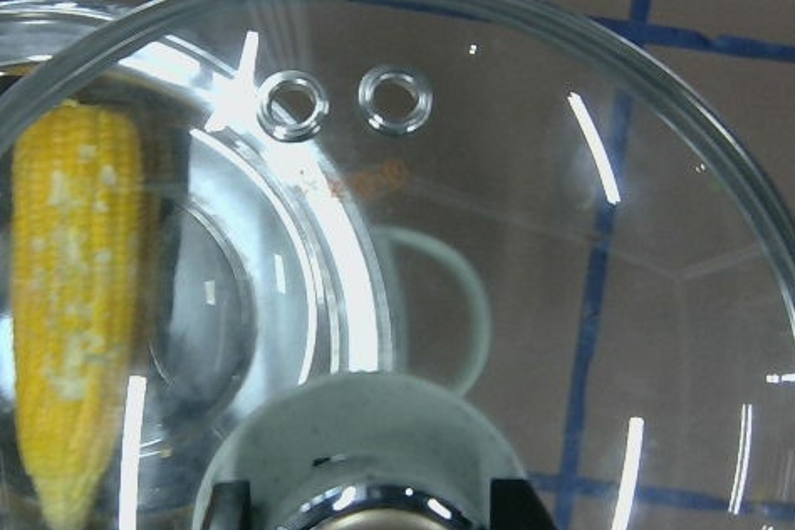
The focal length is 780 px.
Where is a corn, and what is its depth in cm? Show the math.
Location: (76, 225)
Opposite edges: (14, 319), (138, 319)
Span in pixels = 138 - 14 = 124 px
Actual span ≈ 4.3 cm
Depth = focal length × actual span / span in pixels = 780 × 4.3 / 124 = 27.0 cm
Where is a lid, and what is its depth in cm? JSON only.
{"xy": [653, 284], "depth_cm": 39.5}
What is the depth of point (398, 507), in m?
0.133
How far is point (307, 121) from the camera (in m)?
0.249
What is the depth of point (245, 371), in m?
0.314
